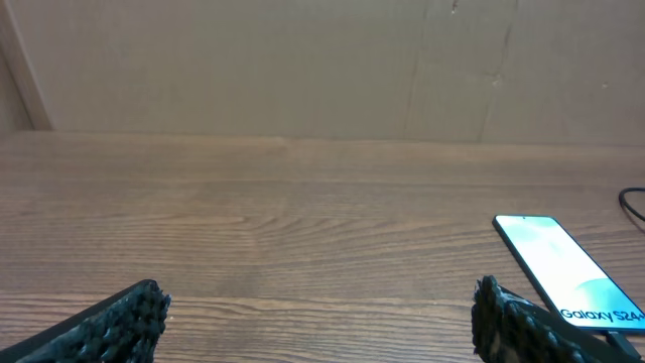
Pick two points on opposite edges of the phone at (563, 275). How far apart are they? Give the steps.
True span ≈ 15.6 cm
Endpoints: (506, 215), (614, 330)
Span in pixels = sqrt((614 - 506)^2 + (330 - 215)^2) = 158 px
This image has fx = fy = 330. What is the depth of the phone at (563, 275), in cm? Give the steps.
Depth = focal length * true span / span in pixels = 330 * 15.6 / 158 = 32.6 cm
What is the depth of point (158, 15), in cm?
53.1
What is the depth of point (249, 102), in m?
0.598
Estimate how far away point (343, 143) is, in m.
0.601
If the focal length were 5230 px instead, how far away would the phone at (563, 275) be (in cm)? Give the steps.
Depth = focal length * true span / span in pixels = 5230 * 15.6 / 158 = 516.4 cm
